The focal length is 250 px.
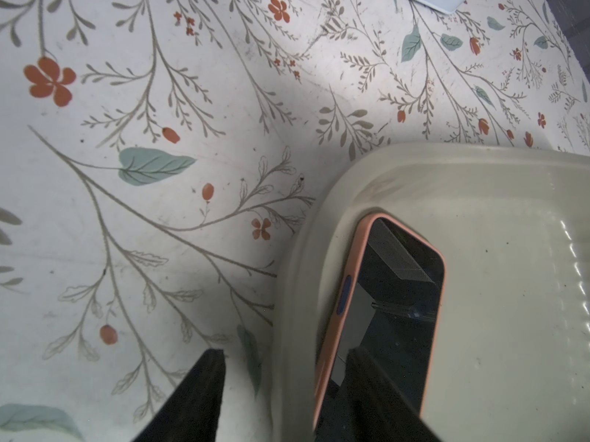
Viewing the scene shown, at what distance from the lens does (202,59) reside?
0.128 meters

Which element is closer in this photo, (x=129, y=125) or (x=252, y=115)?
(x=129, y=125)

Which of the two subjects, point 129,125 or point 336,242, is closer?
point 129,125

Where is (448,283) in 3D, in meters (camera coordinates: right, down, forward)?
(0.110, 0.042, 0.185)

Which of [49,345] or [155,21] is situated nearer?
[49,345]

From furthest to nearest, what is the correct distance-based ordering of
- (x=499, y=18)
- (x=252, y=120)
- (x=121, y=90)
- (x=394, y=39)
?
(x=499, y=18) > (x=394, y=39) > (x=252, y=120) > (x=121, y=90)

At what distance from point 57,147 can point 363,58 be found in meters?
0.186

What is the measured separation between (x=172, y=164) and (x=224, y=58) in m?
0.063

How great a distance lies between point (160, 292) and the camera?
0.109m

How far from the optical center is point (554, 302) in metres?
0.242

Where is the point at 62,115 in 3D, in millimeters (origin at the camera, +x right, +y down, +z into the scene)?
(-99, -42, 100)

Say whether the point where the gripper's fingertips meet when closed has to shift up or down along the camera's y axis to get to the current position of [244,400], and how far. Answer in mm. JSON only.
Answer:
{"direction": "down", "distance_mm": 32}

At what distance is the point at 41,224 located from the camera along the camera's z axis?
0.306 ft

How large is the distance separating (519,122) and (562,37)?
0.173 meters

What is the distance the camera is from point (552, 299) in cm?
24.1

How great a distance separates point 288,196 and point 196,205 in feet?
0.165

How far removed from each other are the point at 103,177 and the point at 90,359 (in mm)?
71

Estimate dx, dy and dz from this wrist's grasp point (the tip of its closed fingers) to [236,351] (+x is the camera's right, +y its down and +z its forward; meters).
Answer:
(-0.024, 0.010, 0.025)

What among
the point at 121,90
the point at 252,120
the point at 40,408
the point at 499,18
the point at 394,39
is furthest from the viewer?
the point at 499,18

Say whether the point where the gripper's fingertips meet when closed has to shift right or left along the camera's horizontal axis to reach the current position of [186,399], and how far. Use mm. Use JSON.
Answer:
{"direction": "left", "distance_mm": 25}

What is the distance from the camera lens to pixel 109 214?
104 millimetres

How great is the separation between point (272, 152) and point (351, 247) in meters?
0.068

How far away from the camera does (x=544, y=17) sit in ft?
1.014

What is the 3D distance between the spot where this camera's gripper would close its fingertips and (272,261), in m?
0.049

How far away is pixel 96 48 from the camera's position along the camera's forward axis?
0.107m

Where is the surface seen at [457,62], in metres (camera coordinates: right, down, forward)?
(0.143, -0.131, 0.226)

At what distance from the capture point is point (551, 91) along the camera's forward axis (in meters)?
0.297
